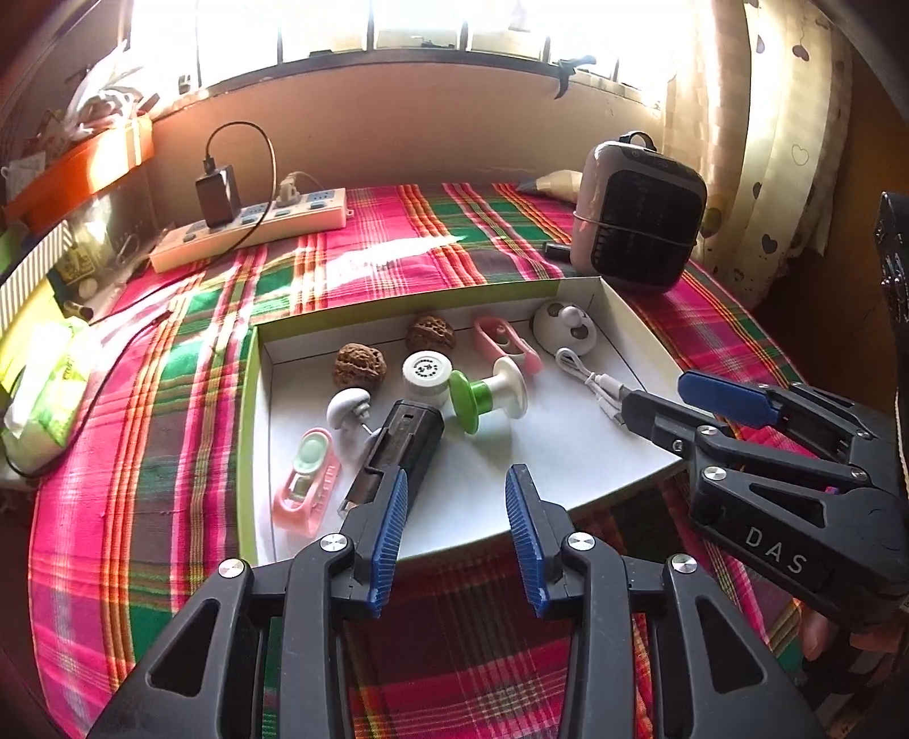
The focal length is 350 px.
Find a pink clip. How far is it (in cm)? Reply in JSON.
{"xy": [497, 340], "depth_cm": 21.7}
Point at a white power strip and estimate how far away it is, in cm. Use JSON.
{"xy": [320, 211], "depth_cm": 32.0}
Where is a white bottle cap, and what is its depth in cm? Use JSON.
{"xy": [427, 370], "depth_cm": 18.6}
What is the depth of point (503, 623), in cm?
12.5
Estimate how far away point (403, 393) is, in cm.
19.9
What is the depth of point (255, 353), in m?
0.174
